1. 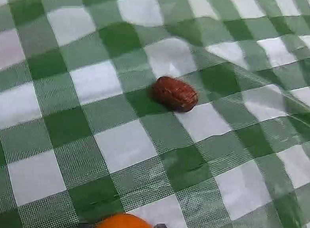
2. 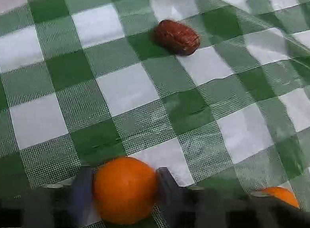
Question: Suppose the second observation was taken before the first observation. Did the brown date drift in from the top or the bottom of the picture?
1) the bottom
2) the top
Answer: 2

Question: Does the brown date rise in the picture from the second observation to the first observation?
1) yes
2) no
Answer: 2

